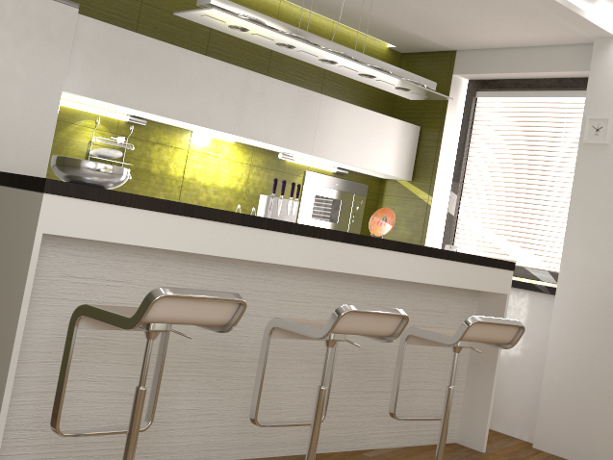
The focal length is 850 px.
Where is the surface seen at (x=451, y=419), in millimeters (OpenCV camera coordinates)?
(873, 1132, 5141)

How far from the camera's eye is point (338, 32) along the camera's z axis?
20.8 ft

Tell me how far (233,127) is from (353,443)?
209 centimetres

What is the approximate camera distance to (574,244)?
5347 mm

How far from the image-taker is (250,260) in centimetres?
375

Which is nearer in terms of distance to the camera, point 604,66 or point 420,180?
point 604,66

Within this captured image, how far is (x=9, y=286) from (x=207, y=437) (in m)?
1.23

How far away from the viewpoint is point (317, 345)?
4.35 meters

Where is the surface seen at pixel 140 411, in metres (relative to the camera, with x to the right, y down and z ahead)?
(-0.56, 0.61, 2.98)

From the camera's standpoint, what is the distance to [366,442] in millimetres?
4663

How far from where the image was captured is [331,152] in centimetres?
599

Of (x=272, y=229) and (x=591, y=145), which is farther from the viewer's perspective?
(x=591, y=145)

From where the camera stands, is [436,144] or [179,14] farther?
[436,144]

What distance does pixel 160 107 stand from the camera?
507 centimetres

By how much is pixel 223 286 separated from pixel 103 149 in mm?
1569

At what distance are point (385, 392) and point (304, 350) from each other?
0.68 m

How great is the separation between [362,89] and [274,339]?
2970 mm

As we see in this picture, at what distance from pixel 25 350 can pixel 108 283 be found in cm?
40

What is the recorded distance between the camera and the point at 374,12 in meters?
5.78

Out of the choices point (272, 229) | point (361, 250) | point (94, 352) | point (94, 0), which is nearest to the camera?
point (94, 352)

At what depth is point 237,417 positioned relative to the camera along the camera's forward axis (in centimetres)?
406

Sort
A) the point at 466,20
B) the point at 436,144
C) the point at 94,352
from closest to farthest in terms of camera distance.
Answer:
the point at 94,352 < the point at 466,20 < the point at 436,144

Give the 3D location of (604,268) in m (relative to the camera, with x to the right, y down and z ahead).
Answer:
(1.84, 0.24, 5.17)
